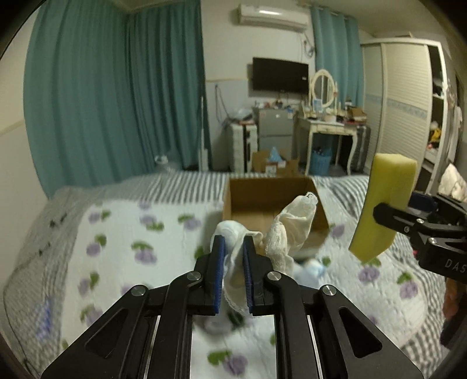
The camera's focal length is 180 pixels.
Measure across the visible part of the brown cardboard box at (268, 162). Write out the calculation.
True span ~ 49.1 cm
Opposite edges: (251, 159), (298, 168)
Apparent span = sqrt((298 - 251)**2 + (168 - 159)**2) = 48 px
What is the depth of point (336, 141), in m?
2.16
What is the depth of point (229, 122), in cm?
194.5
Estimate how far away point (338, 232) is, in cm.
39.8
